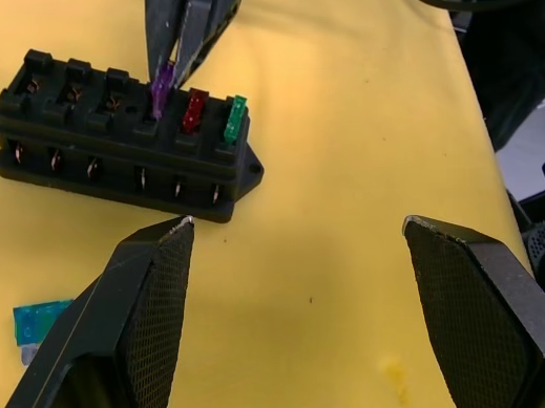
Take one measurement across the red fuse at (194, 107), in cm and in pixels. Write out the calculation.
Physical size: about 1.8 cm
Opposite edges: (187, 133), (200, 90)
Size in the image = sqrt((200 - 187)^2 + (133 - 90)^2) = 45 px
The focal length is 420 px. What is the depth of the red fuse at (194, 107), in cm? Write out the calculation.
Depth = focal length * physical size / size in the image = 420 * 1.8 / 45 = 16.8 cm
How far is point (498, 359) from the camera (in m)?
0.06
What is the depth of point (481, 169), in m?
0.24
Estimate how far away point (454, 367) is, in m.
0.08
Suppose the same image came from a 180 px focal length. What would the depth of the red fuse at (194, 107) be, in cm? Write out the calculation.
Depth = focal length * physical size / size in the image = 180 * 1.8 / 45 = 7.2 cm
